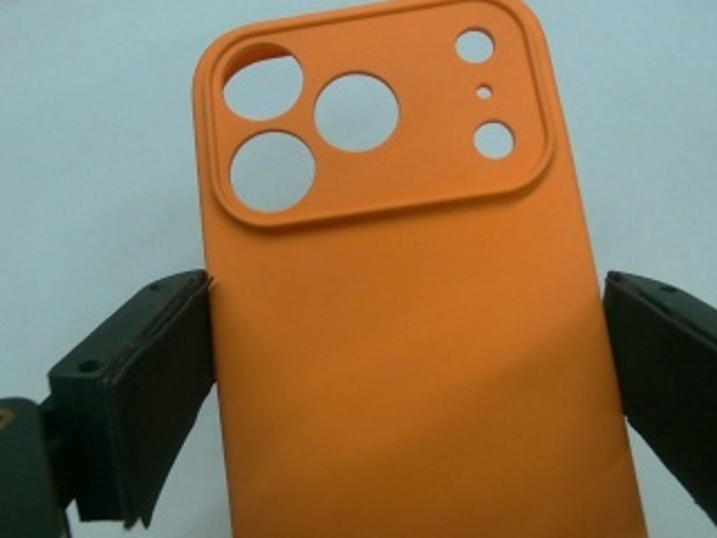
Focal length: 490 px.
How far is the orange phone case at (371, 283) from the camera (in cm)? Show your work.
Real size ≈ 6.8 cm
Edges: (211, 301), (591, 260)
Size in pixels = √((591 - 211)² + (301 - 260)²) = 382 px
Distance from the camera = focal length · real size / size in pixels = 490 · 6.8 / 382 = 8.7 cm
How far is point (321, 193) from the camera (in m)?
0.087
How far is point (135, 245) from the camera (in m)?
0.210
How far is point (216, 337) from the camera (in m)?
0.088
